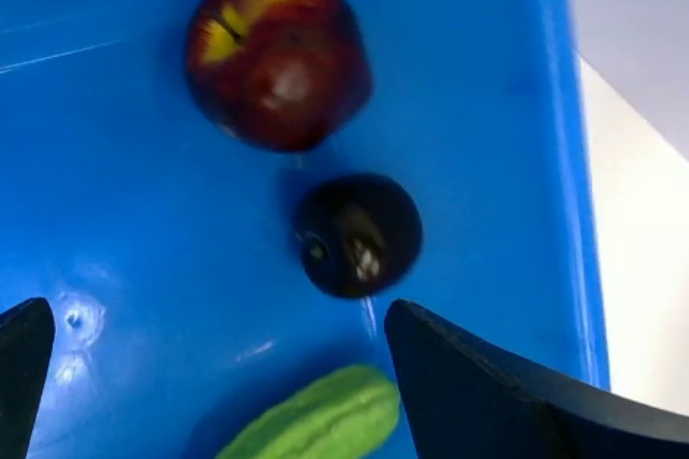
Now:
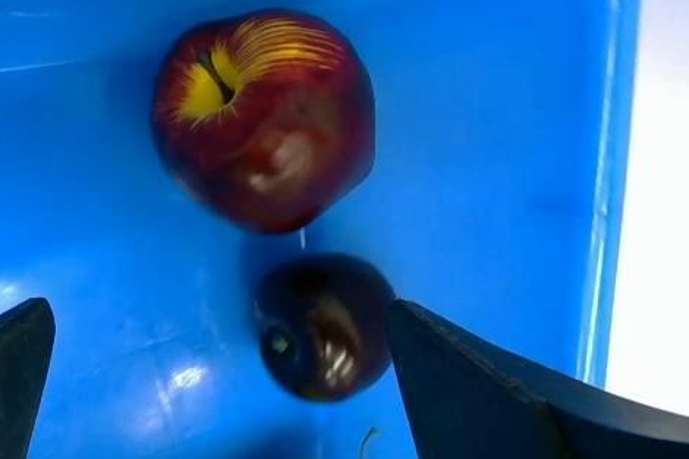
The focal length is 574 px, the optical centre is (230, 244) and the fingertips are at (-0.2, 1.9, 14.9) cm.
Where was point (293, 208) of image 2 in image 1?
[304, 125]
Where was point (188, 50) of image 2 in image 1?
[205, 12]
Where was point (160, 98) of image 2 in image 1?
[189, 53]
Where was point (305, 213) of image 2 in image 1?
[316, 128]
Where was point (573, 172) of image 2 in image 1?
[529, 60]
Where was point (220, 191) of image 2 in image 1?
[241, 117]
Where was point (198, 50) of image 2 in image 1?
[212, 10]
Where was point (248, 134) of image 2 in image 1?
[255, 66]
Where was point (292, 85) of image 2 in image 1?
[284, 21]
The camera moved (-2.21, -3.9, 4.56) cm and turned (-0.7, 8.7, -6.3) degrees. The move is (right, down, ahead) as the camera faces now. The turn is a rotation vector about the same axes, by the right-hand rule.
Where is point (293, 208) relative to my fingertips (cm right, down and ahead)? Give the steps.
In image 1: (304, 125)
Lens distortion: small
Without the rotation = (304, 125) rotated by (0.7, -8.7, 6.3) degrees = (230, 123)
Disparity in y = 123 - 208 = -85 px
Pixels from centre = 123 - 244 = -121 px
Depth = (focal length * move down - pixels from centre * move ahead) / disparity = (574 * (-3.9) - (-121) * 4.56) / (-85) = (-2238.6 - (-551.76)) / (-85) = -1686.84 / (-85) = 19.8 cm
Right of the camera = (x - centre x) * depth / focal length = (293 - 230) * 19.8 / 574 = 2.2 cm
Down from the camera = (y - centre y) * depth / focal length = (208 - 244) * 19.8 / 574 = -1.2 cm
Offset = (right, down, depth) - fingertips = (2.2, -1.2, 19.8) - (-0.2, 1.9, 14.9) = (2.4, -3.1, 4.9) cm
Between the fingers? no
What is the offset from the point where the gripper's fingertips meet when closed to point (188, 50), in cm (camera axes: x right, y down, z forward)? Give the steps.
In image 1: (205, 12)
Lens distortion: small
Without the rotation = (205, 12) rotated by (0.7, -8.7, 6.3) degrees = (143, -6)
Disparity in y = -6 - 50 = -56 px
Pixels from centre = -6 - 244 = -250 px
Depth = (focal length * move down - pixels from centre * move ahead) / disparity = (574 * (-3.9) - (-250) * 4.56) / (-56) = (-2238.6 - (-1140)) / (-56) = -1098.6 / (-56) = 19.6 cm
Right of the camera = (x - centre x) * depth / focal length = (188 - 230) * 19.6 / 574 = -1.4 cm
Down from the camera = (y - centre y) * depth / focal length = (50 - 244) * 19.6 / 574 = -6.6 cm
Offset = (right, down, depth) - fingertips = (-1.4, -6.6, 19.6) - (-0.2, 1.9, 14.9) = (-1.2, -8.5, 4.7) cm
Between the fingers? no
